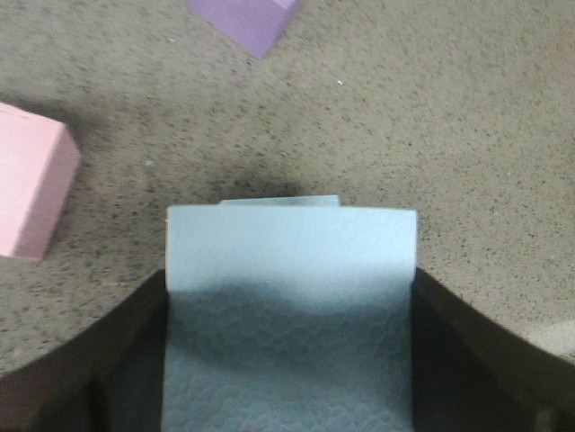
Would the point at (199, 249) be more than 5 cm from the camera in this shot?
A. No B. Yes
B
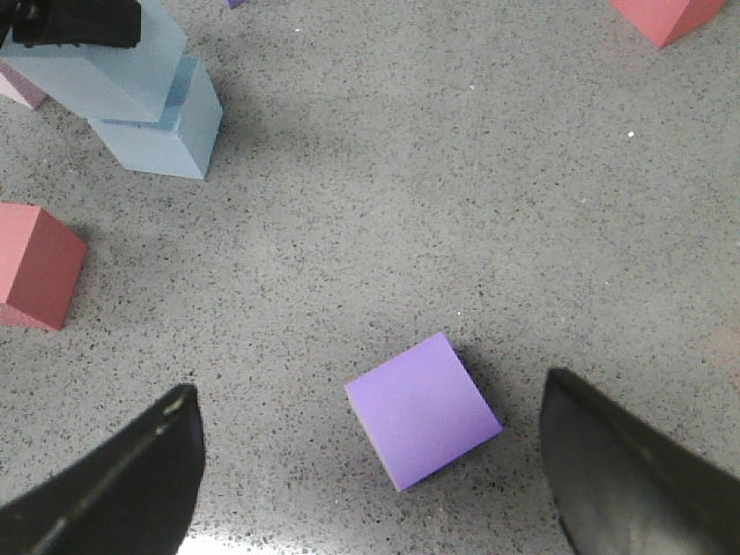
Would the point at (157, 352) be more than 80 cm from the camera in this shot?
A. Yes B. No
B
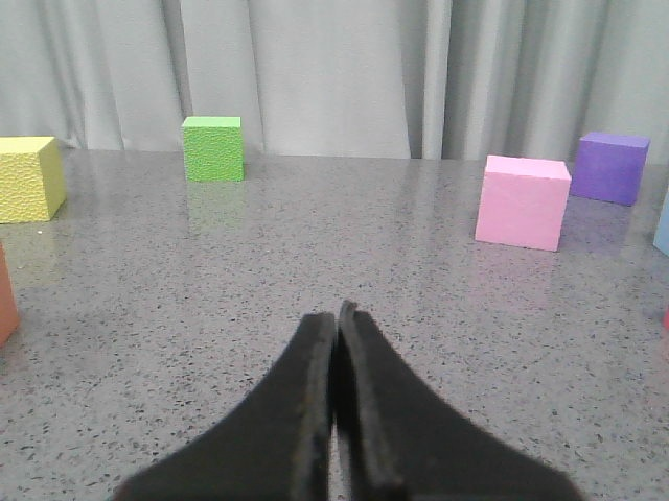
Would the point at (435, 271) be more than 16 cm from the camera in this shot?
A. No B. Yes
B
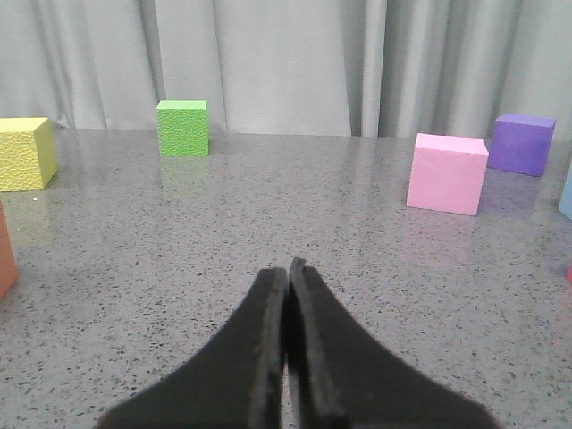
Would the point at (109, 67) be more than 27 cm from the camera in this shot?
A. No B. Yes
B
